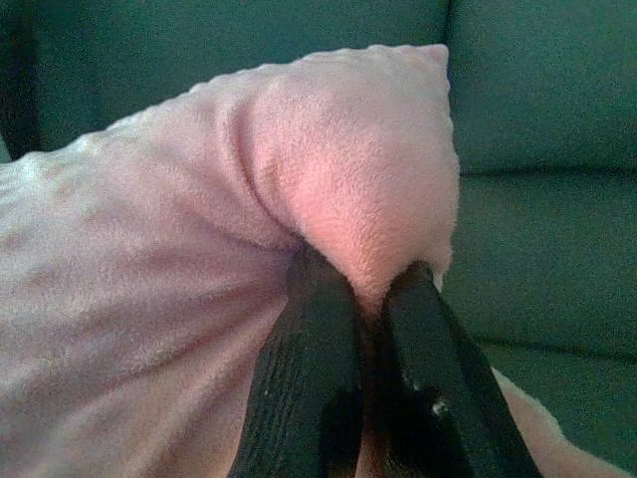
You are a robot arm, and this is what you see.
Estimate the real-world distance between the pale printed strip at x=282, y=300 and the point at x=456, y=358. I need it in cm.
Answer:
No pale printed strip in view
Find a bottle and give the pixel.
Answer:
Not in view
